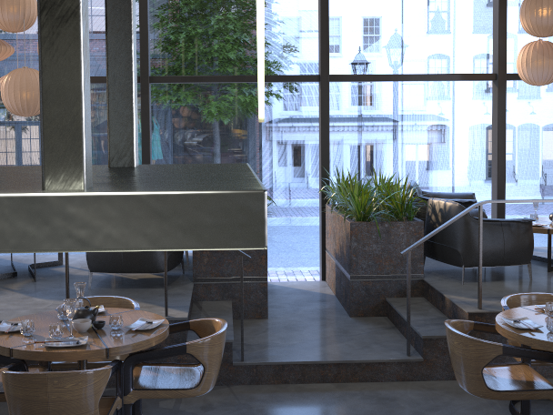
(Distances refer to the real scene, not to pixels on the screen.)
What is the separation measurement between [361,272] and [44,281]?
9.84ft

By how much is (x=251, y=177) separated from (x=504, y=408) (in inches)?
217

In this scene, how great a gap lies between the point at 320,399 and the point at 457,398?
998mm

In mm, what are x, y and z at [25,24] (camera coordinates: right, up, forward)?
(-2446, 1788, 7749)

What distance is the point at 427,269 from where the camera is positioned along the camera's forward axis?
8135 millimetres

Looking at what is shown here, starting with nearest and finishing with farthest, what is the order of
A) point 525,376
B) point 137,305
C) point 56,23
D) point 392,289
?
1. point 56,23
2. point 525,376
3. point 137,305
4. point 392,289

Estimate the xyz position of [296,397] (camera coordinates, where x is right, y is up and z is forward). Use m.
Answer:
(0.14, -1.39, 5.98)

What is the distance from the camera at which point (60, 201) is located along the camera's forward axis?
1.75 ft

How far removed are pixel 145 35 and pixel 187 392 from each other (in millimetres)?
5321

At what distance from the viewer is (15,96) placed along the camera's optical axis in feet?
24.8

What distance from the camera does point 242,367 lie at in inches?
246

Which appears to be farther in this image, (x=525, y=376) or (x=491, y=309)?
(x=491, y=309)

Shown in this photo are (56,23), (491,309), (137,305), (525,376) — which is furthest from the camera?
(491,309)

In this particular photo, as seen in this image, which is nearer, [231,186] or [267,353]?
[231,186]

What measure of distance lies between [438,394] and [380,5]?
2180 centimetres

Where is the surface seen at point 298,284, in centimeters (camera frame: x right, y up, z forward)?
(25, -88, 928)

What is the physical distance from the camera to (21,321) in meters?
4.79

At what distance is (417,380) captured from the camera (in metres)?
6.34

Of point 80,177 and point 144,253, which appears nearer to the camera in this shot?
point 80,177

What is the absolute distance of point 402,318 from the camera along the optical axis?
23.1 feet

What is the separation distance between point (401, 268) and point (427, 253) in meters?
0.43

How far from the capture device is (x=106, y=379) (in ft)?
14.0

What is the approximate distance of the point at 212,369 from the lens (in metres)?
4.87
